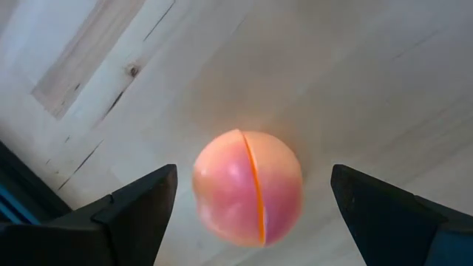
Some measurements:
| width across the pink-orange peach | 2.0 in |
